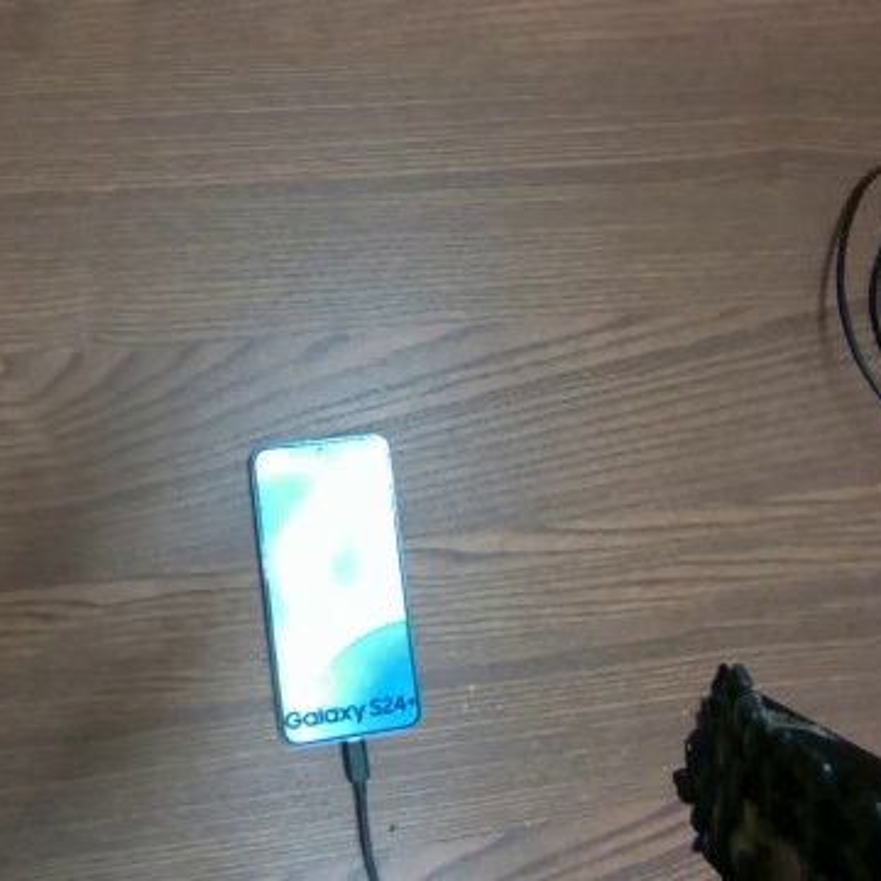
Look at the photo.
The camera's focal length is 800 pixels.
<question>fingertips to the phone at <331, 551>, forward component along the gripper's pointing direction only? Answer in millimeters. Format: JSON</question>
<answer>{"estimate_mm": 287}</answer>
